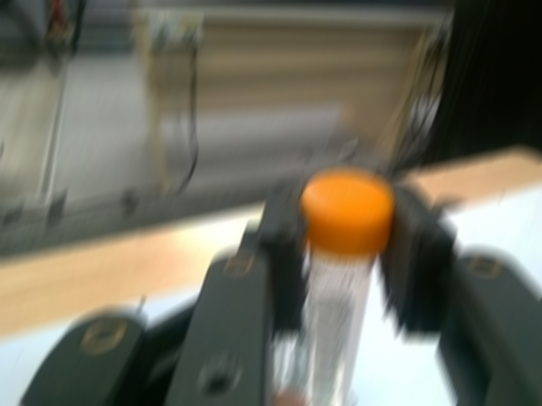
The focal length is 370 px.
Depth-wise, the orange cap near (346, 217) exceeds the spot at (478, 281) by 23 millimeters.
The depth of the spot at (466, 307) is 63 millimeters.
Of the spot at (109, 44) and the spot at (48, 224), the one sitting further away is the spot at (109, 44).
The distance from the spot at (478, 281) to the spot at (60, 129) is 2386 millimeters.
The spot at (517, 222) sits 371 millimeters from the camera.
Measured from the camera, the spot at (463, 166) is 513 millimeters away.
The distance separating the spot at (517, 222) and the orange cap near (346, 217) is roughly 377 millimeters.
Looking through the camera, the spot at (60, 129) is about 2095 millimeters away.
